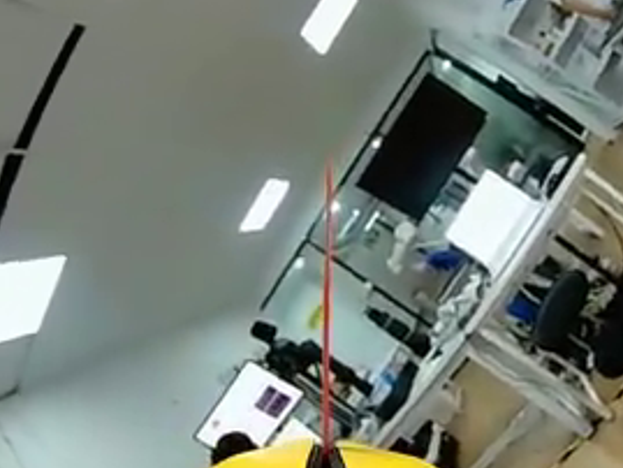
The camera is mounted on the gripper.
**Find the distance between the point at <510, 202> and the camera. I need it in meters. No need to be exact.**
1.97 meters

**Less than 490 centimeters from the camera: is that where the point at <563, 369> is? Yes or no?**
yes

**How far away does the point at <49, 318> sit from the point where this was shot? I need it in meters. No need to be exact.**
2.82 meters

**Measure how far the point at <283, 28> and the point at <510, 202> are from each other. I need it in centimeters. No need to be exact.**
203 centimeters

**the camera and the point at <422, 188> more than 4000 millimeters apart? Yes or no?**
no

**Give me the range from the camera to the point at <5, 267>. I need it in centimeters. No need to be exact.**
215 centimeters

